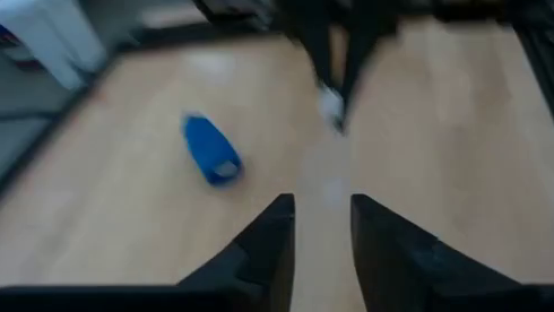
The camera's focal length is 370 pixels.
Question: I'd like the distance from the camera to the spot at pixel (2,96). Answer in centimetres. Just the number.
Answer: 256.6

Question: what is distance between the spot at pixel (2,96) and the spot at pixel (537,85)
Answer in centimetres. Just the number.
Answer: 309.4

Question: What's the spatial distance between the spot at pixel (181,61) and the spot at pixel (386,123)? Answer in centimetres. Just the number.
Answer: 41.5

Question: If I'm looking through this camera, how far away is the spot at pixel (181,5)? Answer in centimetres. Just the number.
Answer: 279.0

Question: camera distance: the spot at pixel (118,26) less than the spot at pixel (424,109)? (Y/N)
Answer: N

Question: Give the depth of the spot at pixel (386,123) relative to the camera. Answer in centimetres. Just the number.
Answer: 44.6

Question: Let me know the depth of the spot at pixel (537,85). Answer in centimetres. Just the number.
Answer: 42.5

Question: I want to know how far the spot at pixel (181,61) is from the camera. Answer in centimetres. Just the number.
Answer: 68.3

